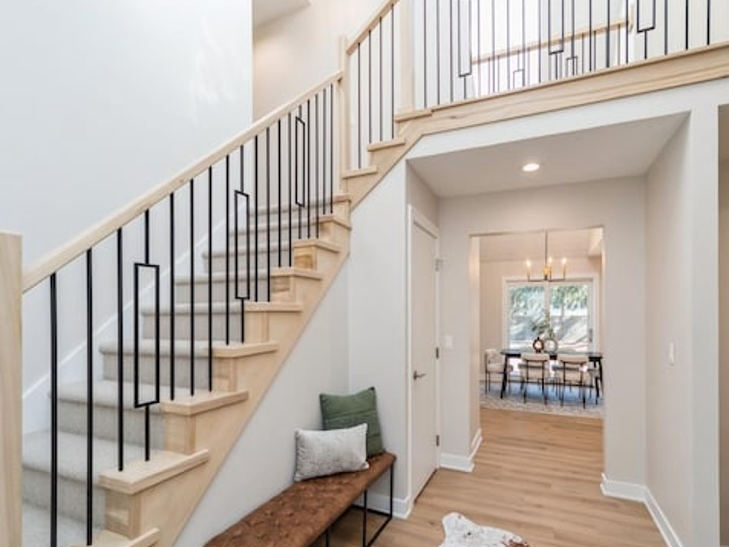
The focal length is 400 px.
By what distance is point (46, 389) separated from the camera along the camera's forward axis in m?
2.25

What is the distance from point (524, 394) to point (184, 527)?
5.46 meters

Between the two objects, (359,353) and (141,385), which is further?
(359,353)

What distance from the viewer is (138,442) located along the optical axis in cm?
190

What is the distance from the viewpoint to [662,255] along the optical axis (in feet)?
8.25

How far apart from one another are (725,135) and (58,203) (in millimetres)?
3806

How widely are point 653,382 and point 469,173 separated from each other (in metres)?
2.01

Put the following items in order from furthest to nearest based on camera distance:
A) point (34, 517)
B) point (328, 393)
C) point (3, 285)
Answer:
point (328, 393), point (34, 517), point (3, 285)

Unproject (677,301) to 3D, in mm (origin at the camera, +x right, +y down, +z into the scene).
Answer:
(1852, 161, 2235)

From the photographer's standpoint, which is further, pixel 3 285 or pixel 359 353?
pixel 359 353

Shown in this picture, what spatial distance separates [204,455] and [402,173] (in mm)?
2020

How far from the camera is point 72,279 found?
238 cm

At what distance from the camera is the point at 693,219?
2.02m

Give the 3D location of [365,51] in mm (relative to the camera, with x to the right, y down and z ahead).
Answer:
(31, -2461, 4385)

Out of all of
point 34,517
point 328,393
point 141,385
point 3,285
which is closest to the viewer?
point 3,285

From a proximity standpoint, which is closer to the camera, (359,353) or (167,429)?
(167,429)

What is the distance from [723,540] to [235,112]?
4.59 m

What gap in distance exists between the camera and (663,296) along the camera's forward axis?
249 centimetres

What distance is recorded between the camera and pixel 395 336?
279cm

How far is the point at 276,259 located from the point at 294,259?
0.69 feet

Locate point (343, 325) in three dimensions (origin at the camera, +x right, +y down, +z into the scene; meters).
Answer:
(-0.13, 0.36, 2.87)

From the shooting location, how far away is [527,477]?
3384 mm

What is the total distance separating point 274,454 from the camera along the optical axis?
220 cm
